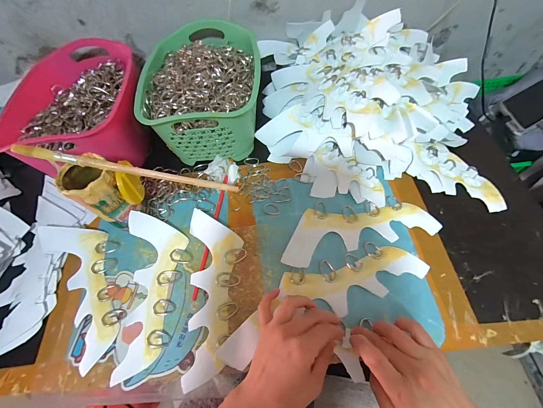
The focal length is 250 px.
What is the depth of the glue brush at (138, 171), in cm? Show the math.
Opposite edges: (9, 147), (238, 191)
Real size parallel to the image plane ≈ 31.0 cm
Size in pixels = sqrt((238 - 9)^2 + (191 - 147)^2) = 233 px
Distance = focal length * real size / size in pixels = 250 * 31.0 / 233 = 33.3 cm
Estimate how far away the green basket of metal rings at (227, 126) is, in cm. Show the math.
Opposite edges: (192, 22), (192, 166)
Real size parallel to the image plane ≈ 26.9 cm
Size in pixels = 166 - 22 = 144 px
Distance = focal length * real size / size in pixels = 250 * 26.9 / 144 = 46.7 cm
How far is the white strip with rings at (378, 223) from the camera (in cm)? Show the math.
Opposite edges: (280, 261), (437, 221)
Real size parallel to the image plane ≈ 24.9 cm
Size in pixels = sqrt((437 - 280)^2 + (261 - 221)^2) = 162 px
Distance = focal length * real size / size in pixels = 250 * 24.9 / 162 = 38.4 cm
